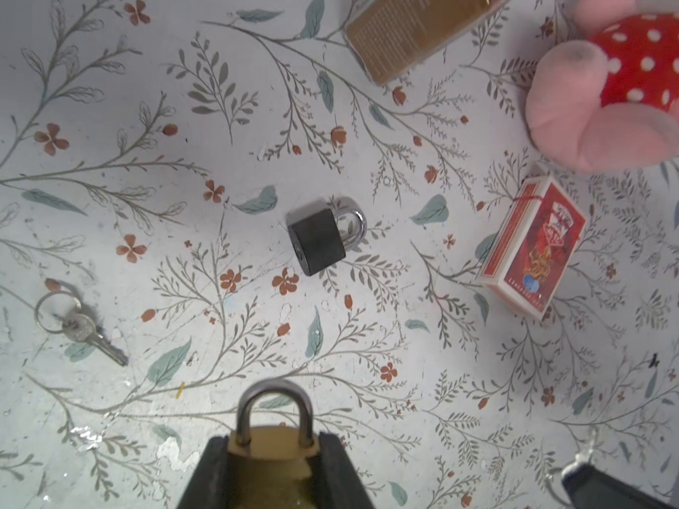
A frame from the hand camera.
Q: Compare the depth of pixel (591, 183) and pixel (462, 63). Which is farther?
A: pixel (591, 183)
Q: Compare the depth of pixel (113, 448) and pixel (428, 309). Which is farther?
A: pixel (428, 309)
Q: Compare the depth of pixel (24, 275) and pixel (546, 262). Which is farther?
A: pixel (546, 262)
Q: please estimate depth for pixel (600, 169)
(Unit: cm)
A: 26.8
Q: How far off is pixel (113, 448) from pixel (428, 309) (cm)?
A: 22.7
